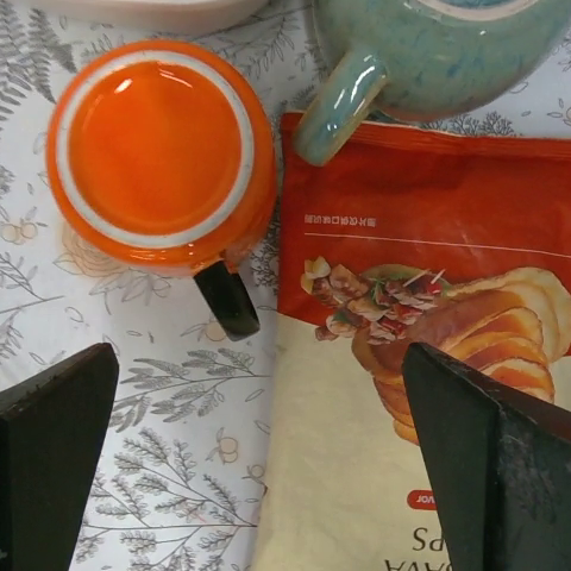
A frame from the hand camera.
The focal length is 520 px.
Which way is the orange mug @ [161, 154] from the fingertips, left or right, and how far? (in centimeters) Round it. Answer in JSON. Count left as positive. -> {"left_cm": 3}
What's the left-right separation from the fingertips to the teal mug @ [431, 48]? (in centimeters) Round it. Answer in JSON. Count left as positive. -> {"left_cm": -6}
